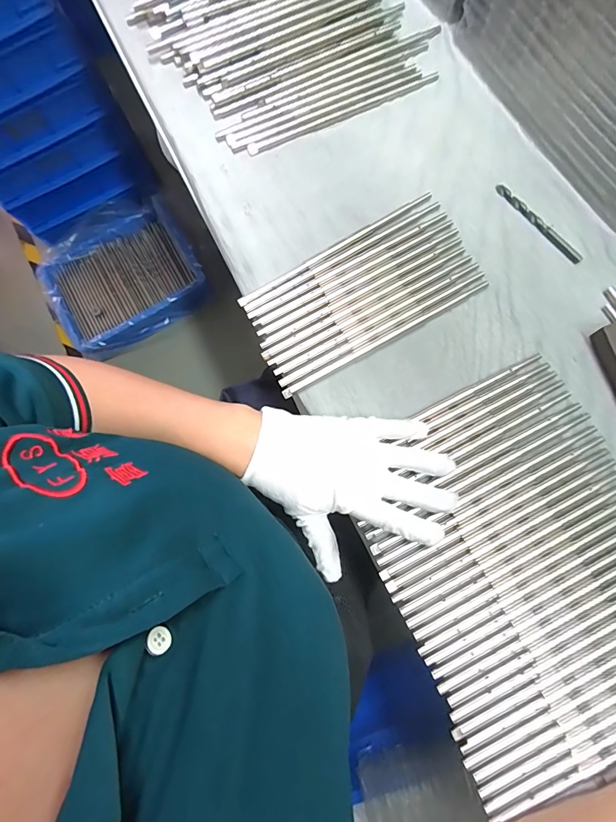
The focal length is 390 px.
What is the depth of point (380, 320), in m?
0.35
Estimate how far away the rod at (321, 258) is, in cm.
36.7
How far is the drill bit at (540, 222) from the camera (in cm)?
36.8
